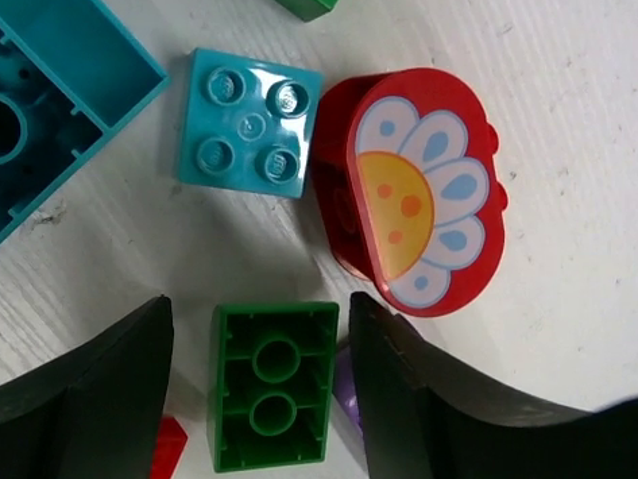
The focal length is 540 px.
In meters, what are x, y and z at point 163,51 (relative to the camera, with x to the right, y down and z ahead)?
(-0.040, -0.048, 0.133)

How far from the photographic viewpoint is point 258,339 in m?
0.139

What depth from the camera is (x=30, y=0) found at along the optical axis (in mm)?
97

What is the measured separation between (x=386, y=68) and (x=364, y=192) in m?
0.047

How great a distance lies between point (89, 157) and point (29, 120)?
0.012 metres

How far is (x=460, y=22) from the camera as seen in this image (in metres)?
0.158

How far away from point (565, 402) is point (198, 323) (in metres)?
0.145

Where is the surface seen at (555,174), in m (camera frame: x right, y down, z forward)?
(0.078, -0.021, 0.182)

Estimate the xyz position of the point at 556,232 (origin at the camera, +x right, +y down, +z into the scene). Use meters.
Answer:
(0.081, -0.002, 0.188)

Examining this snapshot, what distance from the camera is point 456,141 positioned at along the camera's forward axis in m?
0.131

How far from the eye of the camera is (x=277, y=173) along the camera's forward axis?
13.0 cm

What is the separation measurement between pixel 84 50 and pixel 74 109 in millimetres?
20

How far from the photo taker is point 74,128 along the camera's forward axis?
103 millimetres

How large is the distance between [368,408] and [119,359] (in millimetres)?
55

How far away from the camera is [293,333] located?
143 mm

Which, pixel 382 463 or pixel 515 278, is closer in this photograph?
pixel 382 463

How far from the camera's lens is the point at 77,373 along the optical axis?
87 millimetres

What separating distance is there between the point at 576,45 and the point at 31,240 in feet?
0.564

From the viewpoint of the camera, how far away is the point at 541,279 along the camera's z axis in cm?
19.1

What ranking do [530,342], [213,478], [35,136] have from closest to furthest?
[35,136] < [213,478] < [530,342]

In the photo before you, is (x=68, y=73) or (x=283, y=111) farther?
(x=283, y=111)

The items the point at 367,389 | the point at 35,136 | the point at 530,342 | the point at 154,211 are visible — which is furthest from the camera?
the point at 530,342
